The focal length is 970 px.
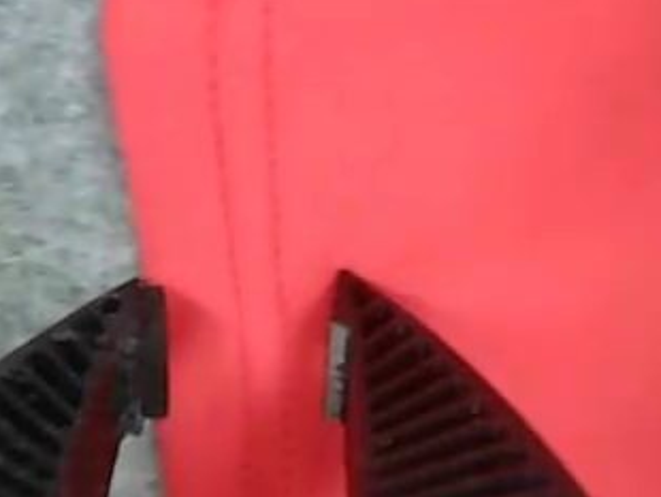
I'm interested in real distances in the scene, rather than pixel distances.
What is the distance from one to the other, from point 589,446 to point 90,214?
0.239 ft

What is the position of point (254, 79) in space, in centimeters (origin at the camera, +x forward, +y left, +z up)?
(10.6, 0.8, 1.9)

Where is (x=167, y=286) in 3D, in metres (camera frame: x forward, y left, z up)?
(0.118, 0.020, -0.005)

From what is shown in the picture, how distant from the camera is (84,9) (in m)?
0.10

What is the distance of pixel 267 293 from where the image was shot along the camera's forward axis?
0.390 feet

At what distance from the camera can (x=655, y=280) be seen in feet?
0.41

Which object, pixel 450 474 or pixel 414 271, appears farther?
pixel 414 271

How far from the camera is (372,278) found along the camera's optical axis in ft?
0.39

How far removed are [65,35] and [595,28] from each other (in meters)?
0.06

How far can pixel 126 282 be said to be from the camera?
4.64 inches

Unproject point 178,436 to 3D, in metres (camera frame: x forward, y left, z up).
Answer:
(0.127, 0.020, -0.025)

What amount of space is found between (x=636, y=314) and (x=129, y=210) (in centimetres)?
6.5

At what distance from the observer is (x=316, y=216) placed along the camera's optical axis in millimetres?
115

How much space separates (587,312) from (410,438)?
0.04 meters

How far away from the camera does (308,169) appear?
0.11m

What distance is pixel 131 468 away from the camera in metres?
0.14

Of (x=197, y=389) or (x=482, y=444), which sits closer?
(x=482, y=444)

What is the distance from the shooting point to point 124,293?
115 millimetres
